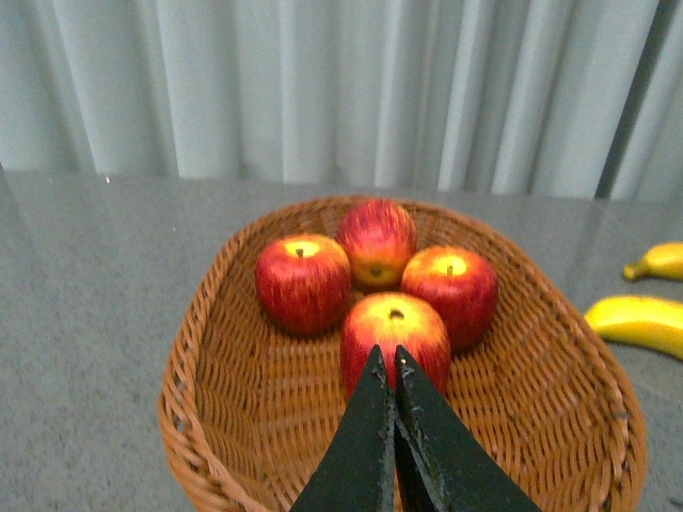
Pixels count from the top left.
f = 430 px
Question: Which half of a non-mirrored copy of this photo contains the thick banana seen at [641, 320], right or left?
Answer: right

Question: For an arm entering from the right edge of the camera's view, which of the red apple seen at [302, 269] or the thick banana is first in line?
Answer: the thick banana

